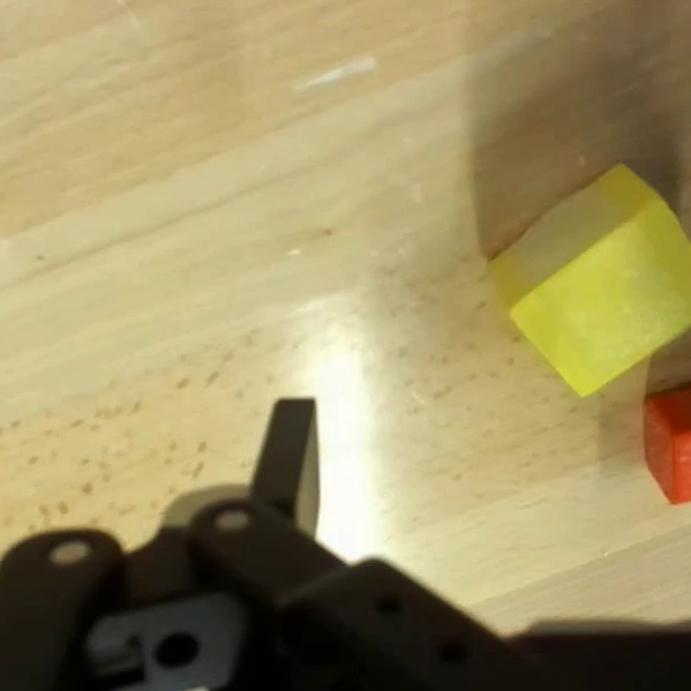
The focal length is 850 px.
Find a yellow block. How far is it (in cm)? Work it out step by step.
Location: (603, 283)
Opposite edges: (524, 333), (681, 228)
Size in pixels = √((681 - 524)² + (333 - 228)²) = 189 px
Real size ≈ 3.8 cm
Distance = focal length · real size / size in pixels = 850 · 3.8 / 189 = 17.1 cm
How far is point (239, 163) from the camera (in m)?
0.183
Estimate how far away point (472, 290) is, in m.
0.212
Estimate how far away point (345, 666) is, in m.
0.089
